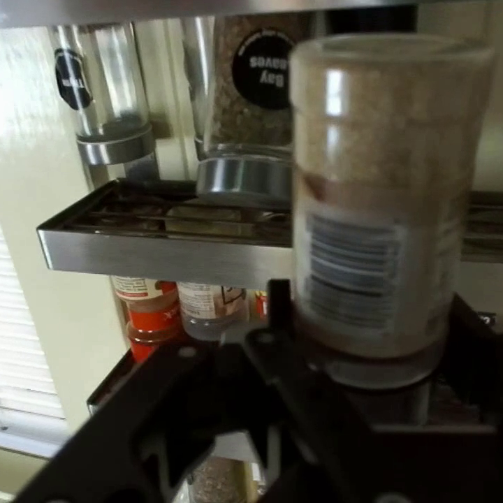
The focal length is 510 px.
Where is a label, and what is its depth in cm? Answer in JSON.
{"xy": [264, 49], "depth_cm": 19.6}
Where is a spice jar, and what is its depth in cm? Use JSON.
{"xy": [388, 88], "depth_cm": 9.9}
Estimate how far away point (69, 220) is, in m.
0.303
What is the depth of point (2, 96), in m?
0.321
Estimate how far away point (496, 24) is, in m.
0.244
